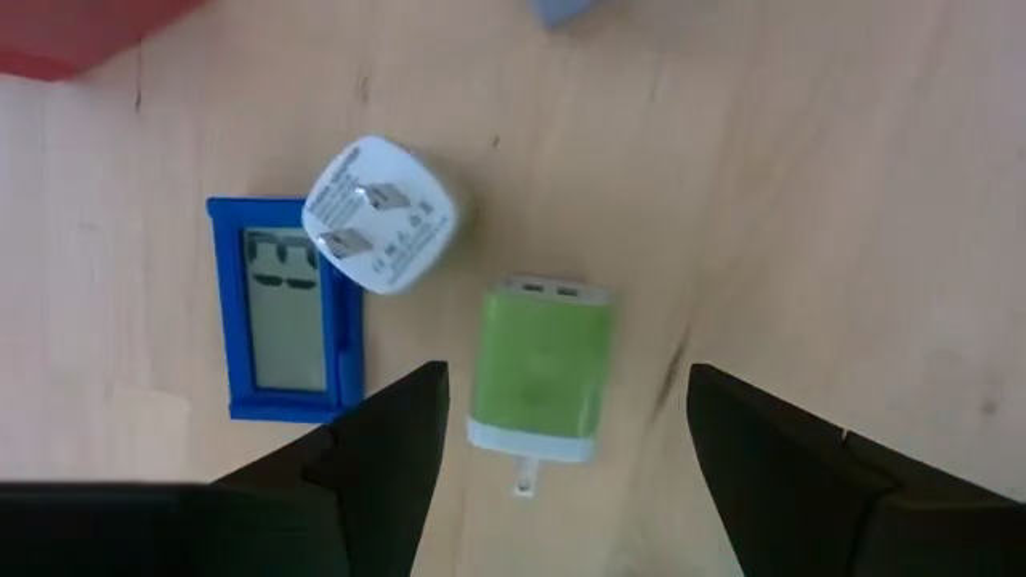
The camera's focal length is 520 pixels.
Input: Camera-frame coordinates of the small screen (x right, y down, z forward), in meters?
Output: -0.064, 0.004, 0.142
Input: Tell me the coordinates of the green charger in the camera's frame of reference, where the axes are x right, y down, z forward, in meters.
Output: 0.006, 0.018, 0.124
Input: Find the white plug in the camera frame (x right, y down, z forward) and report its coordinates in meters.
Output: -0.029, -0.017, 0.111
